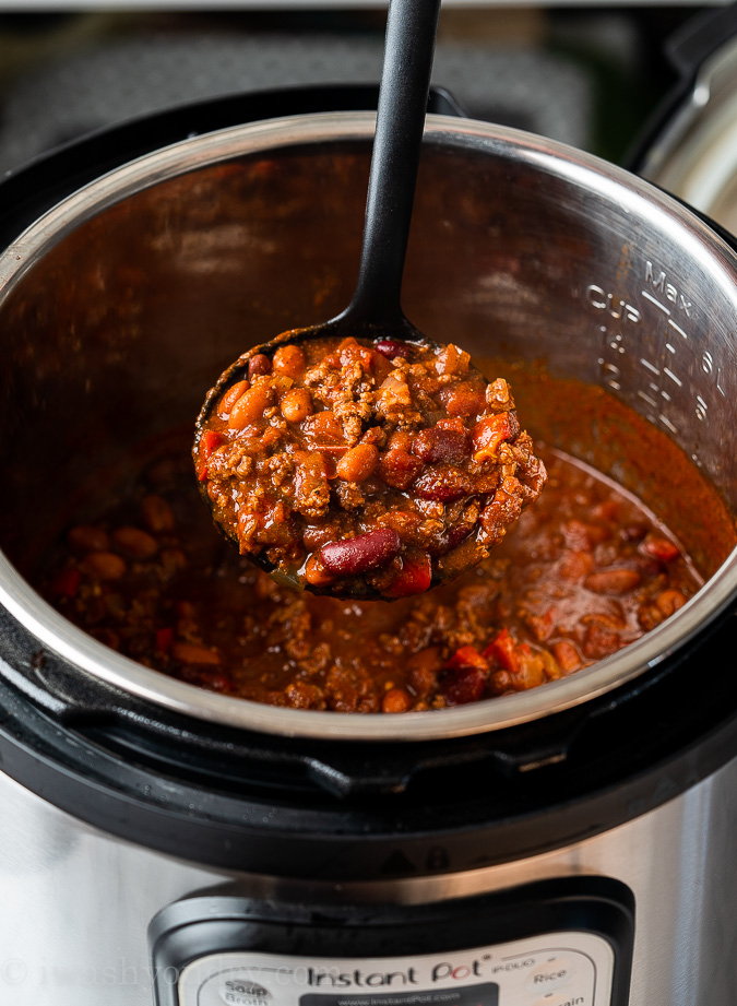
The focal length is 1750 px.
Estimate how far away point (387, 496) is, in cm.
40.4
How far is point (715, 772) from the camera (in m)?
0.337
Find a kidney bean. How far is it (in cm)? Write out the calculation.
Location: (360, 552)
Opposite edges: (322, 564), (401, 541)
Size in the image = sqrt((401 - 322)**2 + (564 - 541)**2) = 82 px
Physical size ~ 1.8 cm
Depth = focal length * physical size / size in the image = 1750 * 1.8 / 82 = 38.4 cm
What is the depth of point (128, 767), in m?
0.327
